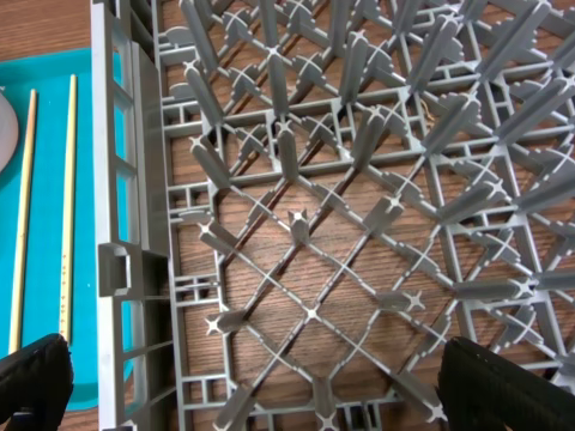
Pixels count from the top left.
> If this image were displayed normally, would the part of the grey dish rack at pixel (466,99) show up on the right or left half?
Right.
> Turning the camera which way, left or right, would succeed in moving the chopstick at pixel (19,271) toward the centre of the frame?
Left.
